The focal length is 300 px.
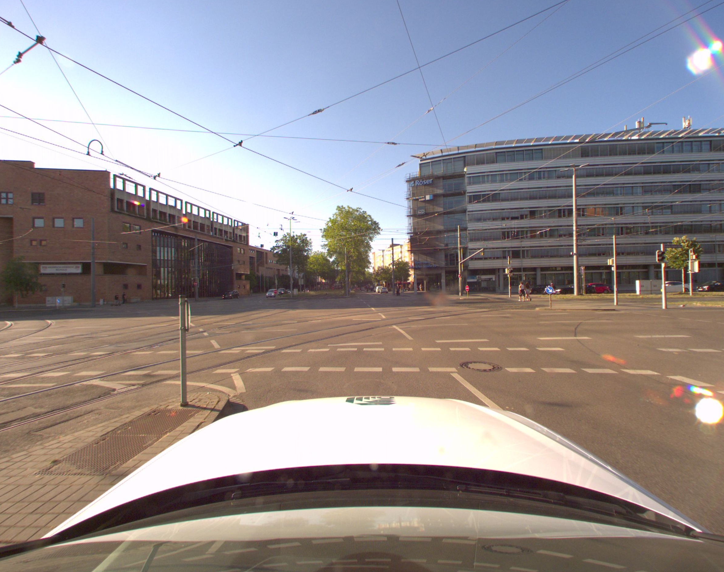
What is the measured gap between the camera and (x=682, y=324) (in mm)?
10661

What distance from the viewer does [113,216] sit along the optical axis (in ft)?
154

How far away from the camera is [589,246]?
4793cm

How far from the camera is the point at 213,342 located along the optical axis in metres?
9.33

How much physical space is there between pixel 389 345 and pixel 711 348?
7.70m

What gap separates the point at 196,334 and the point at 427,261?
47936mm

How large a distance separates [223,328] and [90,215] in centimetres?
4969

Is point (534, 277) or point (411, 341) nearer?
point (411, 341)

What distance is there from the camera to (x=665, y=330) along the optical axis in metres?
9.59

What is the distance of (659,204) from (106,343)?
6940cm

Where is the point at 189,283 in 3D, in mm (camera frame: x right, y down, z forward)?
(-33789, -469, 59102)

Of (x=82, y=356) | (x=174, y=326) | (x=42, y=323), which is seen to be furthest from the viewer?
(x=42, y=323)

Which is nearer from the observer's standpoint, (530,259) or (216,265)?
(530,259)

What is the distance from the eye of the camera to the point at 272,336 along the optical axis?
994cm

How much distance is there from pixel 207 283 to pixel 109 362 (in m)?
62.5

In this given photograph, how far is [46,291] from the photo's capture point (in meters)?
44.6

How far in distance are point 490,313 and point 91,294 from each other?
4841 centimetres

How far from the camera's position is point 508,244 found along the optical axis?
49637mm

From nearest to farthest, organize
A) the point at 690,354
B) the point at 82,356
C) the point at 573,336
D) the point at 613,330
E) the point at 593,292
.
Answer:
the point at 690,354, the point at 82,356, the point at 573,336, the point at 613,330, the point at 593,292

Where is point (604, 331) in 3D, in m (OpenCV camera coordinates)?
(7.86, 1.45, 9.50)

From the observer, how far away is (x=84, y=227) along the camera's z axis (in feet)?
149

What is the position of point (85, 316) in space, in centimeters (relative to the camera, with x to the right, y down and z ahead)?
(-1999, 218, 2186)

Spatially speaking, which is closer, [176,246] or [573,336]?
[573,336]
